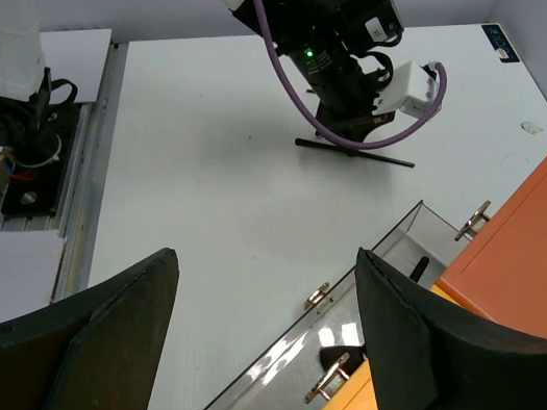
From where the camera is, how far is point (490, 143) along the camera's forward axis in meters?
0.611

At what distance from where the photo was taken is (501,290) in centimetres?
24.2

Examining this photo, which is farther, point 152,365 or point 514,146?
point 514,146

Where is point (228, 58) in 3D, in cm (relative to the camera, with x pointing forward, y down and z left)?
(72.3, -25.7, 7.8)

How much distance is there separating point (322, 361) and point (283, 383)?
4.8 centimetres

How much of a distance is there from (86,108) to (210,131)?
0.210m

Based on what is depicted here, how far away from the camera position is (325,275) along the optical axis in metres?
0.500

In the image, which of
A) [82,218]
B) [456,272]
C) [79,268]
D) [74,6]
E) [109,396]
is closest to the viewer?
[109,396]

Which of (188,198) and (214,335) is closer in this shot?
(214,335)

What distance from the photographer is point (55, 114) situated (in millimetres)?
643

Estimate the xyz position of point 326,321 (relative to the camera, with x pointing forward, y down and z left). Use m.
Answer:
(0.468, 0.135, -0.062)

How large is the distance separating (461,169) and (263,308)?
0.351m

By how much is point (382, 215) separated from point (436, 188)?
0.092 m

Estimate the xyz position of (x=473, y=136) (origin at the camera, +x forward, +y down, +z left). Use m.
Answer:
(0.618, -0.105, -0.307)

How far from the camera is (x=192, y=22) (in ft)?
2.535

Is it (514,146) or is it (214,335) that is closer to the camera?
(214,335)

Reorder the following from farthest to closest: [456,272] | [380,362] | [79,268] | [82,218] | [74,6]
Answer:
[74,6]
[82,218]
[79,268]
[456,272]
[380,362]

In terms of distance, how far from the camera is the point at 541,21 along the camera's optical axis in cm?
66.2

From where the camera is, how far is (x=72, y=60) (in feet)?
2.347

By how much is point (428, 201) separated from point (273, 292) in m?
0.250

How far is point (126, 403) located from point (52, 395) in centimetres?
3.7

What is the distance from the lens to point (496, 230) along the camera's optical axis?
265 millimetres

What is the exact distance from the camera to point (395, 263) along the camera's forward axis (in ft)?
1.658
